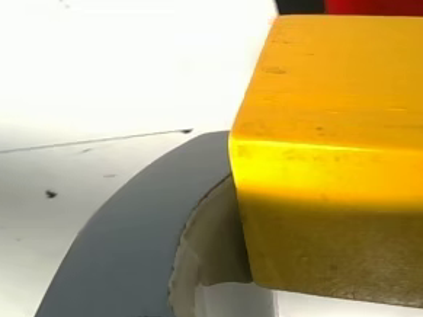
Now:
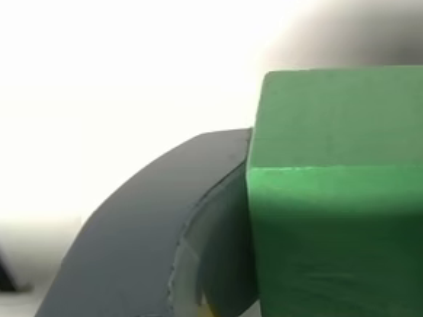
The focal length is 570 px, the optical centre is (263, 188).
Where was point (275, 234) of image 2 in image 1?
moved
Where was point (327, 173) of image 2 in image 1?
moved
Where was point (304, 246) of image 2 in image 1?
moved
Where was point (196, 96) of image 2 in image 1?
out of view
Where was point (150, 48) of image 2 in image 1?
out of view
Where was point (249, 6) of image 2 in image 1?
out of view
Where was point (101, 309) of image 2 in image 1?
on the gripper
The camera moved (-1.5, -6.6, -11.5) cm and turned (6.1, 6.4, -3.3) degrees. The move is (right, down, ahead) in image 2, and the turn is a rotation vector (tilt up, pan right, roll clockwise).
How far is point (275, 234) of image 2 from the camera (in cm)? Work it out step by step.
Same point in image 1: it moved, so can't triangulate
Estimated depth ≈ 9.8 cm
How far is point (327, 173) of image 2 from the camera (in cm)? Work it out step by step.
Same point in image 1: it moved, so can't triangulate
Estimated depth ≈ 9.2 cm
